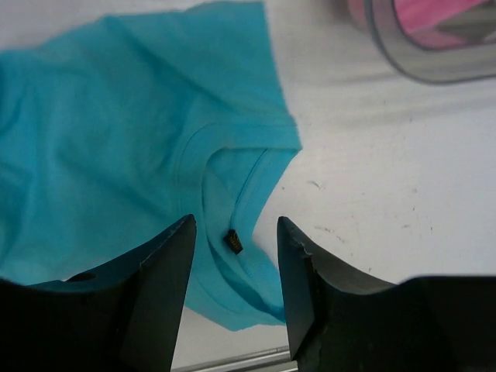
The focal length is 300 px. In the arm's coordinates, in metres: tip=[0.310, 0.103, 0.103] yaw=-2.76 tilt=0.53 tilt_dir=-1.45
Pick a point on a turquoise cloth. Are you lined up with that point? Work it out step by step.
Turquoise cloth: pixel (143, 120)
Spot straight below the gripper: (222, 171)
Error right in the picture ≈ -0.052 m
Error up in the picture ≈ 0.039 m
Picture right, in the arm's axes = (cos(yaw), sin(yaw)) = (cos(-2.76), sin(-2.76)) = (-0.928, -0.372)
Picture up, in the arm's axes = (-sin(yaw), cos(yaw)) = (0.372, -0.928)
Move = error right × picture right + error up × picture up = -0.052 × (-0.928, -0.372) + 0.039 × (0.372, -0.928) = (0.063, -0.017) m
Target = tip + move = (0.310, 0.103) + (0.063, -0.017) = (0.373, 0.086) m
Distance to move = √(0.063² + (-0.017)²) = 0.065 m
Lined up (within 0.02 m)? 0.065 ≥ 0.02, so no
